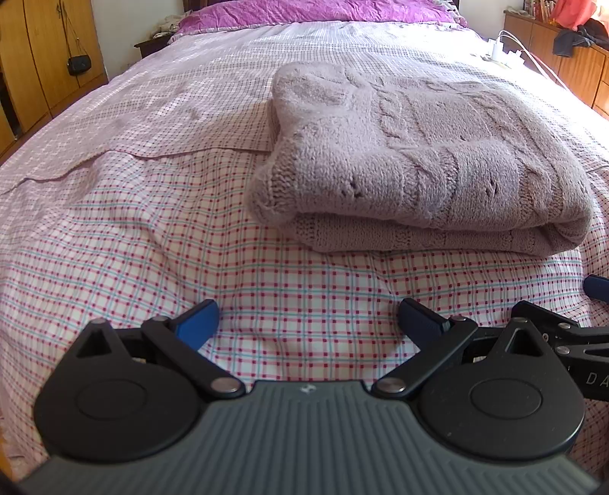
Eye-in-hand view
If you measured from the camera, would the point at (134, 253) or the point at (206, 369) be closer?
The point at (206, 369).
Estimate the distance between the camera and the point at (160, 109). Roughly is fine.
0.30 metres.
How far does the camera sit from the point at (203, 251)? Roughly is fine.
0.15 metres.
